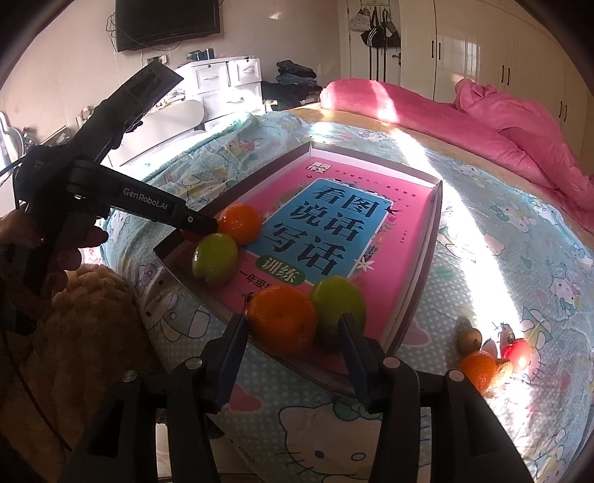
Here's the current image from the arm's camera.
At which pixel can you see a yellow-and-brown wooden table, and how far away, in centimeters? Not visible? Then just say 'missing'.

missing

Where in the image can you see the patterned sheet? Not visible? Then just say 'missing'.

(482, 242)

